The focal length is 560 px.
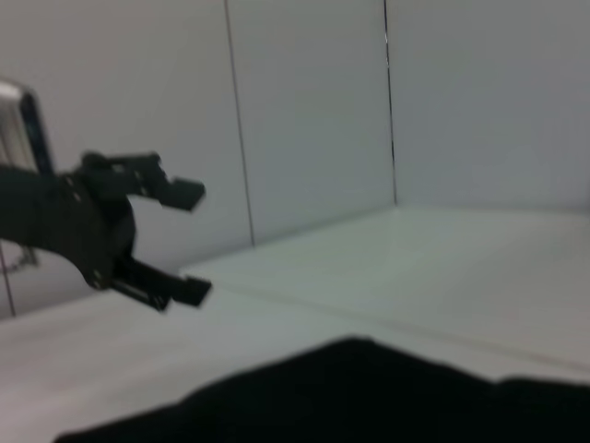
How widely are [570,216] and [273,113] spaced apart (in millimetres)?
580

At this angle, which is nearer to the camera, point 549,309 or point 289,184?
point 549,309

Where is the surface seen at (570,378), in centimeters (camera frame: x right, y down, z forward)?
(20.7, 12.0, 43.4)

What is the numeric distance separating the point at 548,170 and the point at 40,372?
0.886m

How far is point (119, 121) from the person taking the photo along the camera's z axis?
0.844m

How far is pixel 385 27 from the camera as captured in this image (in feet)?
3.980

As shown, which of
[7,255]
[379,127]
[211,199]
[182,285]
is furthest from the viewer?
[379,127]

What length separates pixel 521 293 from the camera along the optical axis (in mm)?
670

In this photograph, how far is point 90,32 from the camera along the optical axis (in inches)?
31.77

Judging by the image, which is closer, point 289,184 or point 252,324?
point 252,324

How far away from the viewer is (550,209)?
3.430 feet

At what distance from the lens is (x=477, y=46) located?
1.079 m

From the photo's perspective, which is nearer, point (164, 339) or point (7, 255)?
point (164, 339)

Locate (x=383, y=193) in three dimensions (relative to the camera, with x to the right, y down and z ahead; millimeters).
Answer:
(183, -65, 1247)

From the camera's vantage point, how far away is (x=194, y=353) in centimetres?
58.4

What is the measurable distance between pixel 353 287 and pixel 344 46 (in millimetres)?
578

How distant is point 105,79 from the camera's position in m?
0.826

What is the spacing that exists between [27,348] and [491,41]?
925 mm

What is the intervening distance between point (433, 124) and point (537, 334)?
718mm

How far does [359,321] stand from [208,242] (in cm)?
41.3

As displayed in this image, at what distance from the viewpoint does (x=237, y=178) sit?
98.9cm

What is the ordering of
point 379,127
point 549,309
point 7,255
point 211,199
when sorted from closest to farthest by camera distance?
point 549,309 → point 7,255 → point 211,199 → point 379,127

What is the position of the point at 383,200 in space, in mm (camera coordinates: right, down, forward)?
(184, -49, 1248)
